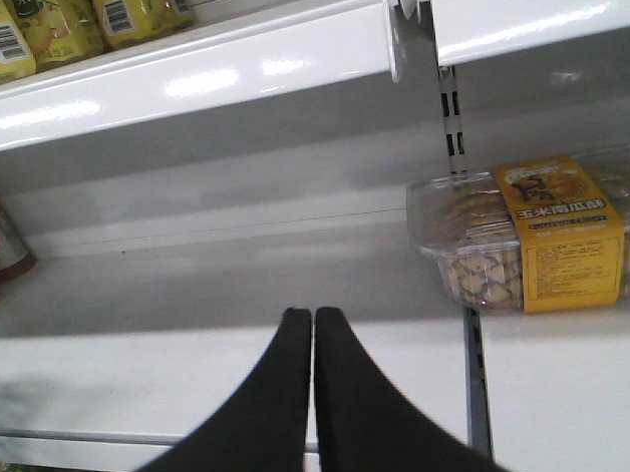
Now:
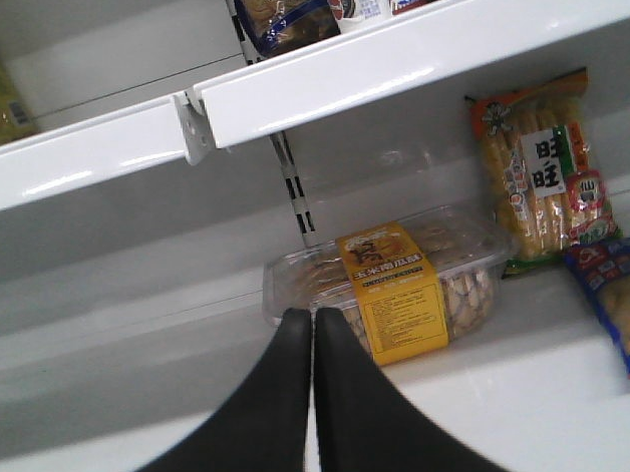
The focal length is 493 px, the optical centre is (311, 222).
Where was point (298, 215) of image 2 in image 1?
[448, 136]
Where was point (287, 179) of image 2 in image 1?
[443, 94]
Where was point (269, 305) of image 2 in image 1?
[415, 231]
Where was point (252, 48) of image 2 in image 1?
out of view
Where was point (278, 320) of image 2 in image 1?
[425, 249]
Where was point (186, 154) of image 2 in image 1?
[391, 69]
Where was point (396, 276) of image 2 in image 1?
[572, 222]
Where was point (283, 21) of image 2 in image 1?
out of view
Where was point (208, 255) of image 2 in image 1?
[345, 167]
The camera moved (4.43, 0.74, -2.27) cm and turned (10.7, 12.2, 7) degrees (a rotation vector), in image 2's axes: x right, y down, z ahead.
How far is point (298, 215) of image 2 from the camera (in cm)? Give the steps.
In image 1: (448, 136)
Lens distortion: small
With the camera's turn undone = (448, 136) rotated by (-10.7, -12.2, -7) degrees = (333, 221)
Shift in x = 333 - 298 = 35 px
Pixels from centre = 333 - 311 = 22 px
Depth = (focal length * move right - pixels from centre * move ahead) / shift = (493 * 4.43 - 22 * (-2.27)) / 35 = (2183.99 - (-49.94)) / 35 = 2233.93 / 35 = 63.8 cm
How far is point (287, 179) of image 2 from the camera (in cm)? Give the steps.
In image 1: (443, 94)
Lens distortion: small
With the camera's turn undone = (443, 94) rotated by (-10.7, -12.2, -7) degrees = (323, 183)
Shift in x = 323 - 287 = 36 px
Pixels from centre = 323 - 311 = 12 px
Depth = (focal length * move right - pixels from centre * move ahead) / shift = (493 * 4.43 - 12 * (-2.27)) / 36 = (2183.99 - (-27.24)) / 36 = 2211.23 / 36 = 61.4 cm
